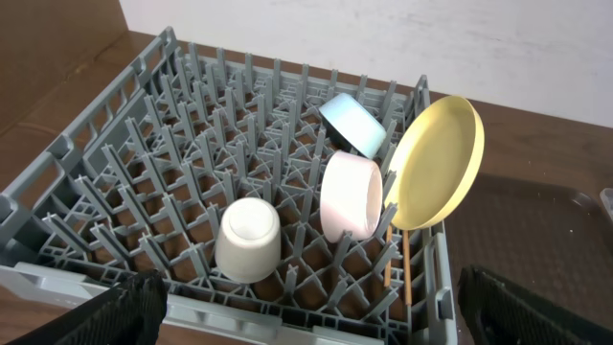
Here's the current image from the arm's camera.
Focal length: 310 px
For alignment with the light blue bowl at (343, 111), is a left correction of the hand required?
no
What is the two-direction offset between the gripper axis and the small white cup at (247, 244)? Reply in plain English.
Shift 0.058 m to the left and 0.119 m down.
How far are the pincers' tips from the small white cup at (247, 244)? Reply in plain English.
I'd put it at 0.211 m.
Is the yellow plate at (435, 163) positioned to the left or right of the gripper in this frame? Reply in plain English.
The yellow plate at (435, 163)? right.
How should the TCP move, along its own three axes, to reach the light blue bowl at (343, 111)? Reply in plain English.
The fingertips will meet the light blue bowl at (343, 111) after a gripper-frame move of 0.050 m to the right, 0.047 m down and 0.373 m forward.
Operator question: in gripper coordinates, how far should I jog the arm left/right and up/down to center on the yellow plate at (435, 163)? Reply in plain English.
To line the gripper up with the yellow plate at (435, 163) in its own frame, it should move 0.171 m to the right and 0.101 m down.
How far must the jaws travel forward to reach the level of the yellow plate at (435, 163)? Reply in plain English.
Roughly 0.312 m ahead of the tips.
